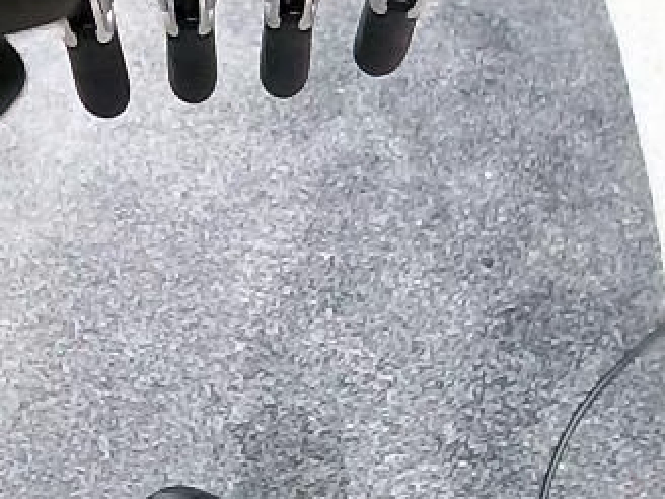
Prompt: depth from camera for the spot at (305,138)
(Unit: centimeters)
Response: Roughly 64.9 cm from the viewpoint.

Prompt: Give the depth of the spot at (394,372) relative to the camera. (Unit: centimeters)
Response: Estimated at 55.9 cm.

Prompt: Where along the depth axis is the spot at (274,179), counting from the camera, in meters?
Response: That's 0.627 m.

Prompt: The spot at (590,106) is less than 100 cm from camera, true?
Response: yes

